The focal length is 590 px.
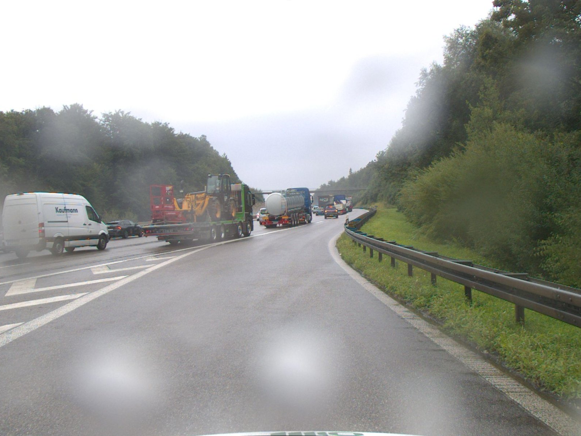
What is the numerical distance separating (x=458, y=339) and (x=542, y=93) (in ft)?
41.5

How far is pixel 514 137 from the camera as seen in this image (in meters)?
21.1

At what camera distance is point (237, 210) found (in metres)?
36.5

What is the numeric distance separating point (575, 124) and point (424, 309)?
1045 centimetres

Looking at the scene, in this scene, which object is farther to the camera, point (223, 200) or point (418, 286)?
point (223, 200)

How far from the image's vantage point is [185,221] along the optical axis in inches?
1176

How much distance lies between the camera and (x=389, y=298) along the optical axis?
35.3 ft

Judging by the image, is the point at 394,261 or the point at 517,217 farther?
the point at 517,217

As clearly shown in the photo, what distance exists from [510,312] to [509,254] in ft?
34.9

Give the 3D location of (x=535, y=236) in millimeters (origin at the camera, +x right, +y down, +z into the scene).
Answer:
(7000, 509, 16833)

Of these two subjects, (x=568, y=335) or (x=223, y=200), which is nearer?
(x=568, y=335)

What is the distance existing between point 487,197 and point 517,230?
2437 millimetres

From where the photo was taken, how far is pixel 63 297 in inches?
431

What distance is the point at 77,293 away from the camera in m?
11.6

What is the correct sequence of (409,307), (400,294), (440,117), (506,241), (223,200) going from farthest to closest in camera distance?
1. (440,117)
2. (223,200)
3. (506,241)
4. (400,294)
5. (409,307)

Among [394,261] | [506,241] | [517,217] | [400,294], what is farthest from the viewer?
[506,241]

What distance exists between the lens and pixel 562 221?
15163 mm

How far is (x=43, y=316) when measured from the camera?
29.0 ft

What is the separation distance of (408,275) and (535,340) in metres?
7.26

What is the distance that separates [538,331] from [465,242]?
21.2 m

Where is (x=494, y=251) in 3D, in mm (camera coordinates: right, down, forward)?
(6929, 1095, 19936)

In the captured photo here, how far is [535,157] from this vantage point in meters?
18.8

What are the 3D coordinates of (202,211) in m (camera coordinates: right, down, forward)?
(-4.71, -0.33, 31.16)
